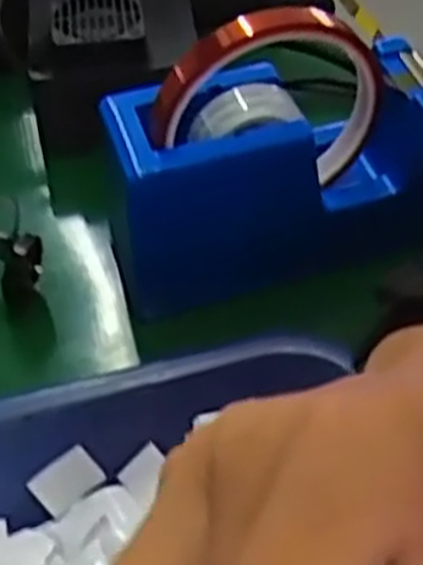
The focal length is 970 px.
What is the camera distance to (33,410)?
320 mm

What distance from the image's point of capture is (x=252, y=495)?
0.563 ft

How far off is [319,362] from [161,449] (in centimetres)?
5.9

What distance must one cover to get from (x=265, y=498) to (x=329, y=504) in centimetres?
1.1

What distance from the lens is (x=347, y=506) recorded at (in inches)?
6.47

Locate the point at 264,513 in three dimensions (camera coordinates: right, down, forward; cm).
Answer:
(0.9, 3.8, 16.7)

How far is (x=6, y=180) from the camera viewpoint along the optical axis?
0.560 m

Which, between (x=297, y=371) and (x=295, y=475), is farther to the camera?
(x=297, y=371)

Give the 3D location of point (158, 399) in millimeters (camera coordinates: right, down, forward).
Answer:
(-17, 38, 327)

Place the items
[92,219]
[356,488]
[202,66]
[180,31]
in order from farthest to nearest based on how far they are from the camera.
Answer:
[92,219] → [180,31] → [202,66] → [356,488]

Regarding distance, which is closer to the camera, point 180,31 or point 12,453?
point 12,453

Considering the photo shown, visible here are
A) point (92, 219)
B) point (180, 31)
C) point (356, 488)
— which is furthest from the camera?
point (92, 219)

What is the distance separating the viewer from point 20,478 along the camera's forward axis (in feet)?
1.053

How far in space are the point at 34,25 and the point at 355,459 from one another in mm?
368

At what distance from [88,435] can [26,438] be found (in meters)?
0.019

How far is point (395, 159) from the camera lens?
0.375 meters

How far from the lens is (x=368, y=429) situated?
17.2 centimetres

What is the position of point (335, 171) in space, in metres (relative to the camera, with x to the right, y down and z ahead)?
(0.049, -0.044, 0.379)

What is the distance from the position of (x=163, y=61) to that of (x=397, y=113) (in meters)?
0.116

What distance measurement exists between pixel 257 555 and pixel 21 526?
0.584 feet

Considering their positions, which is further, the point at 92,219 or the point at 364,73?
the point at 92,219

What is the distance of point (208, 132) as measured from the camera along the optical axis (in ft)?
1.135

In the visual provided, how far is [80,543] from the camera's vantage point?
0.313m
